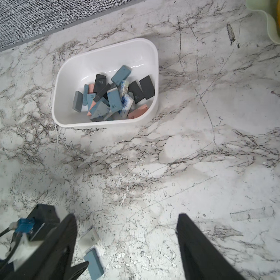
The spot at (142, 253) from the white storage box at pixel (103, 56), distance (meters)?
0.390 m.
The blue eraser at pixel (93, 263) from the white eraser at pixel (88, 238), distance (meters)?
0.043 m.
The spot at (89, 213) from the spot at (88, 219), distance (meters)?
0.012 m.
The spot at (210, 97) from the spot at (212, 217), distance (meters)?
0.202 m.
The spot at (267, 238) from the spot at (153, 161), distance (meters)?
0.202 m.
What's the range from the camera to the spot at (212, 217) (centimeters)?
27.7 cm.
